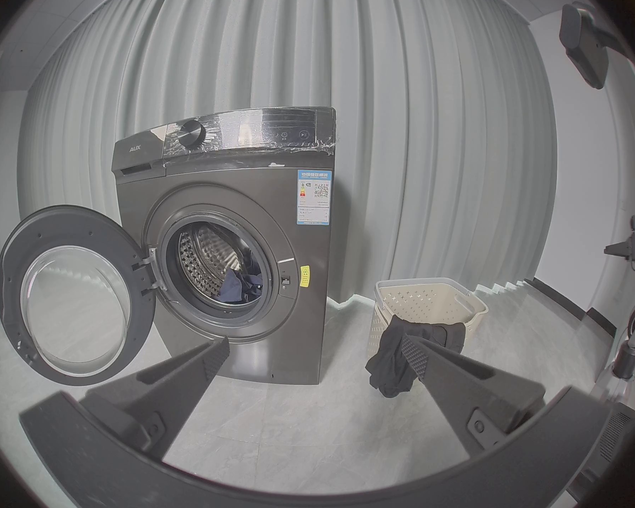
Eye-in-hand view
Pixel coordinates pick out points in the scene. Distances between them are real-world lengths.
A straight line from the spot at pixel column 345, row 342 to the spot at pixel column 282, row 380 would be 356 mm long.
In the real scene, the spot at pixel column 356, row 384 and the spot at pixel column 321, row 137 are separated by 803 mm, point to point.
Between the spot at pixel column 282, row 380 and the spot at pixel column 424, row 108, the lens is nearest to the spot at pixel column 282, row 380.
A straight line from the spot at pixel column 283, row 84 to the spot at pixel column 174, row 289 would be 977 mm long.
